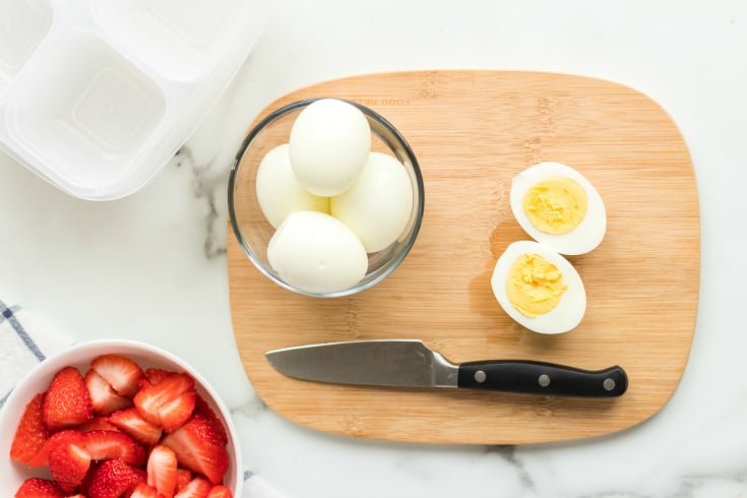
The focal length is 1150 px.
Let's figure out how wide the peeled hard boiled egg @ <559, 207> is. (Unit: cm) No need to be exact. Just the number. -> 4
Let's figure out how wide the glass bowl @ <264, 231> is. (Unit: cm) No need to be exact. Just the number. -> 10
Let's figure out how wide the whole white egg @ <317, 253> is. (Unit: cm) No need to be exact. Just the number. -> 4
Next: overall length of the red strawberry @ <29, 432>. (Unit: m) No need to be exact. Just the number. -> 0.04
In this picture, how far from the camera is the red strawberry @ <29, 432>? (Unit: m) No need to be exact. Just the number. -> 0.61
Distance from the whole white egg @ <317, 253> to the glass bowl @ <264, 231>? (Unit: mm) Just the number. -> 68
